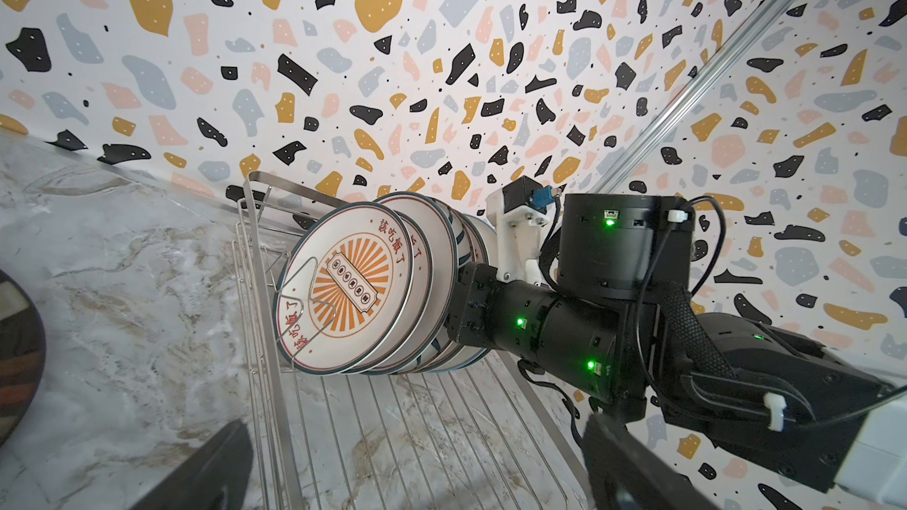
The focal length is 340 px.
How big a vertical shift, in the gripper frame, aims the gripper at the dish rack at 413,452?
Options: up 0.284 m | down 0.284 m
down 0.284 m
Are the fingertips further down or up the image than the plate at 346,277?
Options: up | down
down
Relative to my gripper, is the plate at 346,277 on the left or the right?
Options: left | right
left
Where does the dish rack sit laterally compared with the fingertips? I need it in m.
left 0.003 m
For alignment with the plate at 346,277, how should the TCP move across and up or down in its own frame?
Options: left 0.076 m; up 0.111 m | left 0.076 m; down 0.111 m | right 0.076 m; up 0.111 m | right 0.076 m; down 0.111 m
left 0.076 m; down 0.111 m
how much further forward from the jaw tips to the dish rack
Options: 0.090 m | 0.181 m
0.181 m
